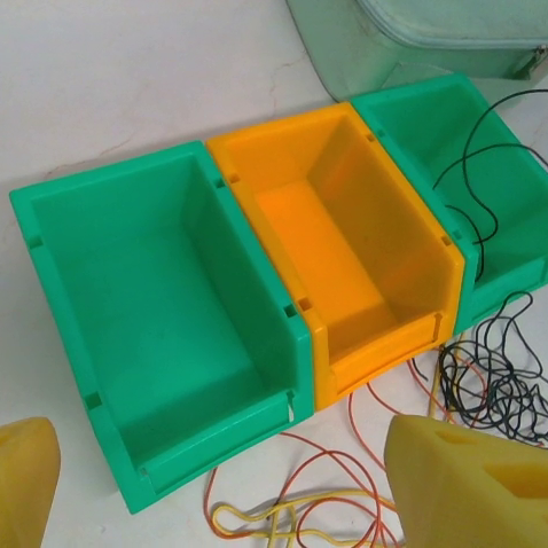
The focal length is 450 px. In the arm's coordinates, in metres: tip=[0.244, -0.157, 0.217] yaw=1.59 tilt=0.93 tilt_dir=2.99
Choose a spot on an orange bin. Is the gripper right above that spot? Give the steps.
Orange bin: pixel (369, 266)
Going straight down, the gripper lands at: (154, 475)
Error right in the image: about 0.163 m
Error up in the image: about 0.151 m
Image right, in the arm's axes = (cos(yaw), sin(yaw)) = (cos(1.59), sin(1.59)) = (-0.019, 1.000)
Image up, in the arm's axes = (-sin(yaw), cos(yaw)) = (-1.000, -0.019)
Move = error right * image right + error up * image up = 0.163 * (-0.019, 1.000) + 0.151 * (-1.000, -0.019) = (-0.154, 0.160) m
Goal = tip + move = (0.244, -0.157) + (-0.154, 0.160) = (0.090, 0.003) m
Length of the move = sqrt((-0.154)^2 + 0.160^2) = 0.222 m
Lined up (within 0.02 m)? 0.222 >= 0.02, so no
